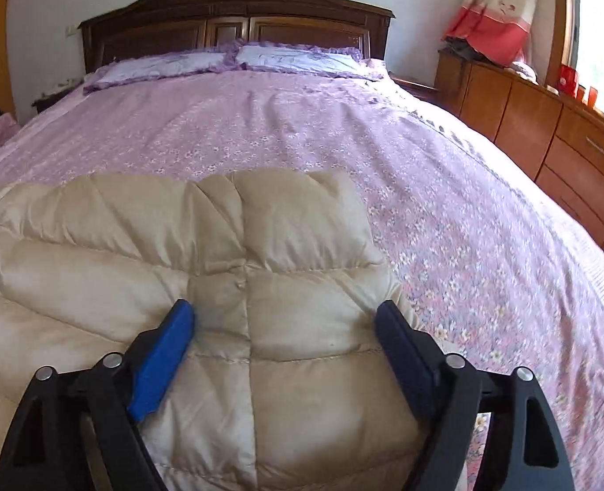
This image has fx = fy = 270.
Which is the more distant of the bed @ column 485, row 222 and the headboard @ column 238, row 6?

The headboard.

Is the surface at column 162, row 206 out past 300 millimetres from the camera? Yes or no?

No.

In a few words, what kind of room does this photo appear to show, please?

A bedroom

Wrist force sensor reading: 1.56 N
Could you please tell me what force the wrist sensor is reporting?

The wrist force sensor is reporting 1.56 N.

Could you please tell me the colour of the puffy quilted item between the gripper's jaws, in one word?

Beige

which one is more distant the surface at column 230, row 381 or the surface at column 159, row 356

The surface at column 230, row 381.

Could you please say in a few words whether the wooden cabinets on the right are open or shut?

They are shut

